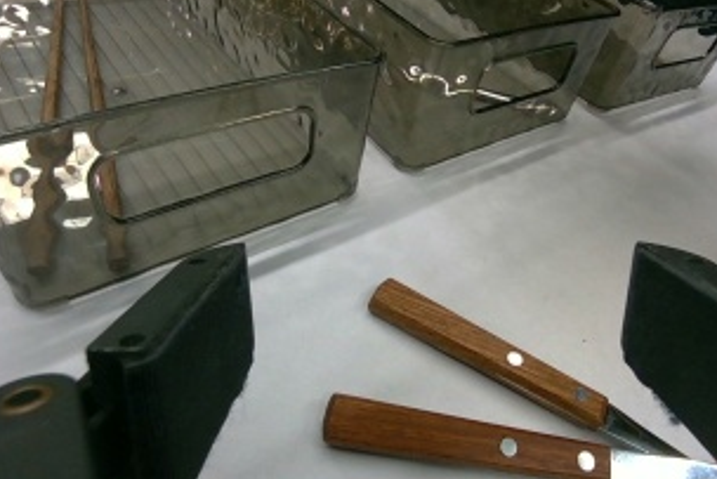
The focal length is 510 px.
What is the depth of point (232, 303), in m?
0.09
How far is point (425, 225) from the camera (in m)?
0.26
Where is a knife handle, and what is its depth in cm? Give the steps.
Position in the image: (397, 305)
Edges: (376, 293), (605, 416)
Apparent size = √((605 - 376)² + (416 - 293)²) = 260 px
Physical size ≈ 9.7 cm
Distance = focal length · physical size / apparent size = 510 · 9.7 / 260 = 19.0 cm
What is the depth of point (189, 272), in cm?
8.6
